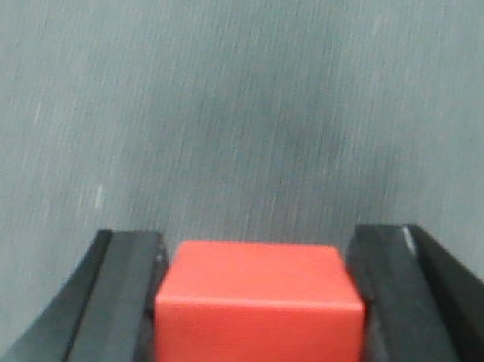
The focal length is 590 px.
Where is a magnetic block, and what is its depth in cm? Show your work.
Position in the image: (260, 320)
Opposite edges: (156, 328), (362, 328)
Apparent span = 362 - 156 = 206 px
Real span ≈ 3.2 cm
Distance from the camera = focal length × real span / apparent span = 590 × 3.2 / 206 = 9.2 cm
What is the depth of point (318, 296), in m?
0.095
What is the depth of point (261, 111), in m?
0.261
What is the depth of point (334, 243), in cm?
25.0
